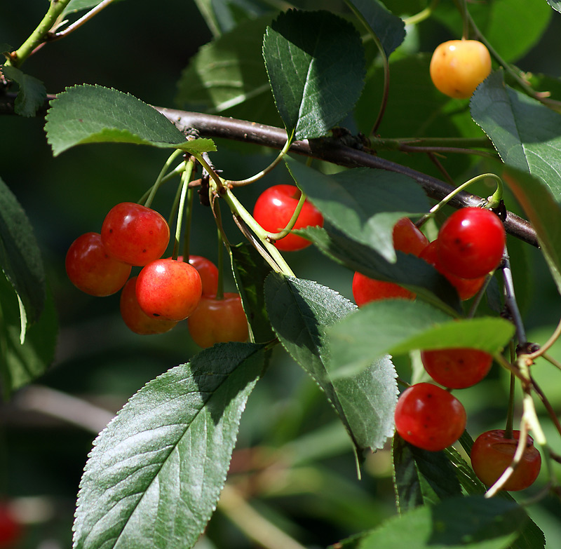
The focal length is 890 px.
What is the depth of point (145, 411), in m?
0.24
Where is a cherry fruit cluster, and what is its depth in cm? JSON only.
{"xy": [153, 279], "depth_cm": 25.4}
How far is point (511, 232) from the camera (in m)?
0.26
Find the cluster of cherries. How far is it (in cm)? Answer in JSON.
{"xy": [454, 365], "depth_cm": 22.4}
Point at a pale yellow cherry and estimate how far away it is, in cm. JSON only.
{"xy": [460, 67], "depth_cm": 30.4}
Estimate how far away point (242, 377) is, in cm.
24.6
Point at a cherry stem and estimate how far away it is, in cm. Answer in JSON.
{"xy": [181, 207], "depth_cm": 27.2}
